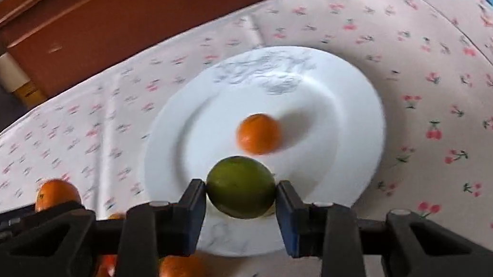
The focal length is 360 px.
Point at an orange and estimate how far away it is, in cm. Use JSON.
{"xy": [258, 136], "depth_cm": 26.7}
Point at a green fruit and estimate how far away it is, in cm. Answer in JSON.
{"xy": [239, 185], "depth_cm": 13.8}
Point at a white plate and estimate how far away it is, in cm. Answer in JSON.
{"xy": [327, 108], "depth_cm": 28.9}
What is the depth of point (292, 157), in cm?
26.9
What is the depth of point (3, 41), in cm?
39.0
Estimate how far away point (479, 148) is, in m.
0.21
